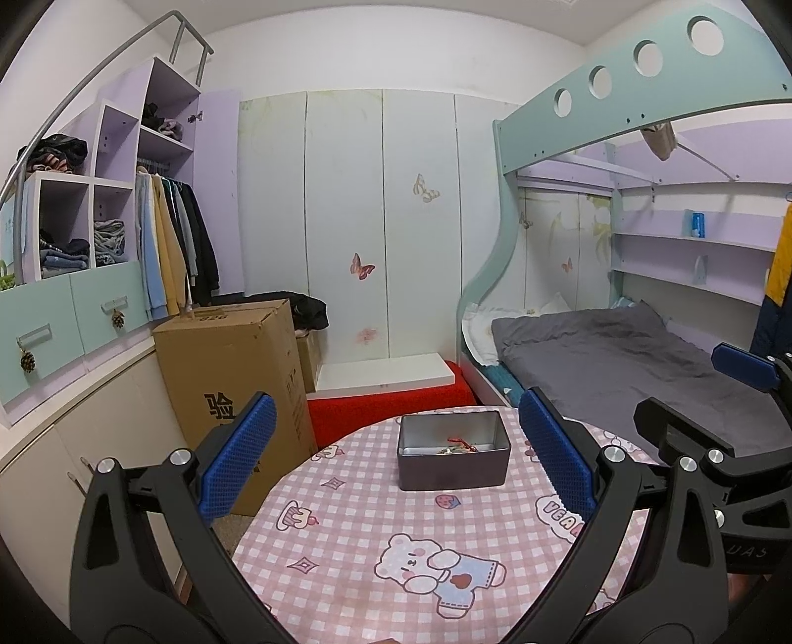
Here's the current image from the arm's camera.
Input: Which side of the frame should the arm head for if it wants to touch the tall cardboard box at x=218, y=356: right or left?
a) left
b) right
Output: a) left
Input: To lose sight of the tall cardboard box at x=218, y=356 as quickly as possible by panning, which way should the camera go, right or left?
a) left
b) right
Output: b) right
